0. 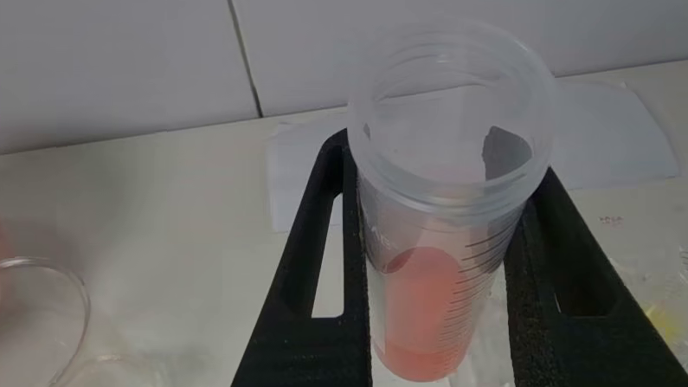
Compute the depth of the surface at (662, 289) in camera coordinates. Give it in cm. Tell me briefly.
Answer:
Estimated at 33.1 cm.
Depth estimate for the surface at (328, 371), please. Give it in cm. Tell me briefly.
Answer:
Depth: 7.3 cm.
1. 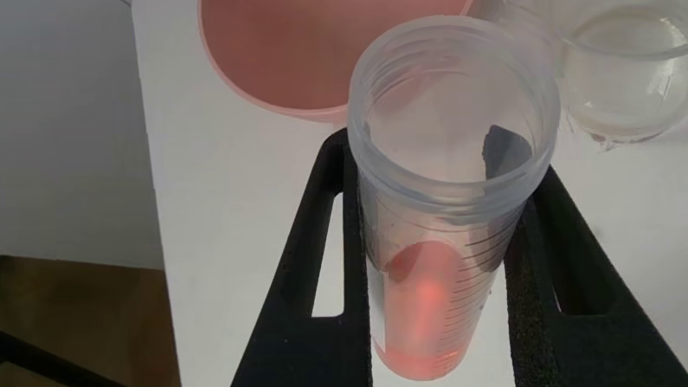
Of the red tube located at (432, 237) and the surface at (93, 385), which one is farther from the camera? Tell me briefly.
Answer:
The surface at (93, 385), by depth.
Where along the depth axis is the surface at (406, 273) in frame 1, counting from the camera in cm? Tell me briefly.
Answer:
11.2 cm from the camera.
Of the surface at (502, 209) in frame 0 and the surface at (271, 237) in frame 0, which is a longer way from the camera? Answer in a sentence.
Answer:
The farther one is the surface at (271, 237) in frame 0.
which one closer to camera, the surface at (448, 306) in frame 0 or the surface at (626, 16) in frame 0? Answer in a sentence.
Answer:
The nearer one is the surface at (448, 306) in frame 0.
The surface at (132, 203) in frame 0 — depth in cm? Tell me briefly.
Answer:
About 41.8 cm from the camera.
